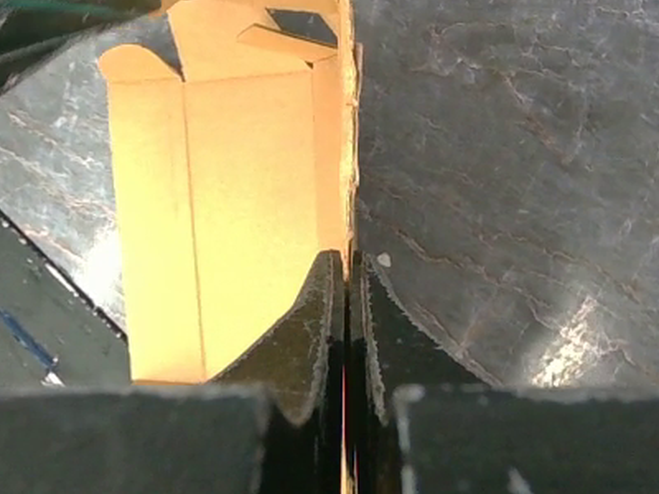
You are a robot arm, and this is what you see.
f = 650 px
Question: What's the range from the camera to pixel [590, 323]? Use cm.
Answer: I'd estimate 27.7 centimeters.

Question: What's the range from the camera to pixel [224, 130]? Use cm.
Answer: It's about 33.0 centimeters away.

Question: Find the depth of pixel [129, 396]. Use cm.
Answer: Somewhere near 3.5 centimeters.

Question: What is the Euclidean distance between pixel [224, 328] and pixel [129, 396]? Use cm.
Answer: It's about 32.9 centimeters.

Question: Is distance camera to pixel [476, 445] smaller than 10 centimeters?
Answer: yes

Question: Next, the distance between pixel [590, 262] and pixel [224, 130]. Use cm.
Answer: It comes to 18.7 centimeters.

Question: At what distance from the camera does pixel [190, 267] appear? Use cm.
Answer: I'd estimate 35.5 centimeters.

